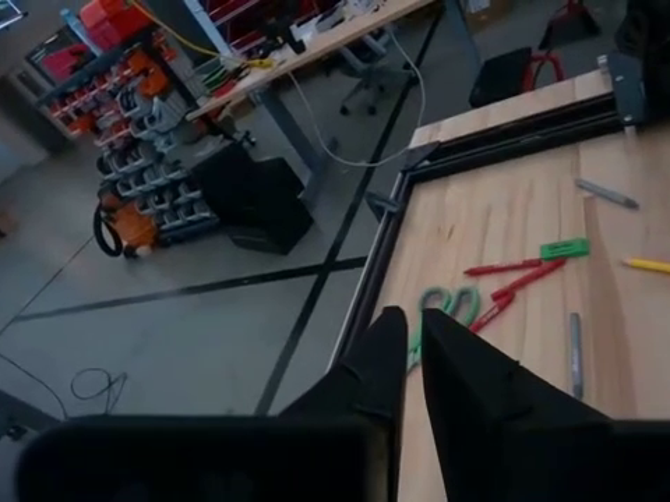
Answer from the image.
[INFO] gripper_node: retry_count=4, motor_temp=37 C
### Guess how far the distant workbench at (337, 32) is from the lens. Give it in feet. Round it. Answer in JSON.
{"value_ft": 7}

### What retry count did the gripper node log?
The gripper node logged a retry count of 4.

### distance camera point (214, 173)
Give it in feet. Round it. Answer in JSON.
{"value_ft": 7}

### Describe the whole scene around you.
My dark gripper is over a light wooden tabletop with green-handled scissors, red pens, grey markers, a yellow pencil and a small green block. A black rail frame runs along the table's edges. Beyond it is a workshop floor with dark lines, a cluttered bench and a rack of grey and orange bins.

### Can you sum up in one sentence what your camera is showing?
I see a wooden work surface with scissors, pens and other small items on it, in a workshop with a grey floor and storage bins in the background.

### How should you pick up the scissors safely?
Keep the blades closed and grip them by the handles, with the tips pointing away from people.

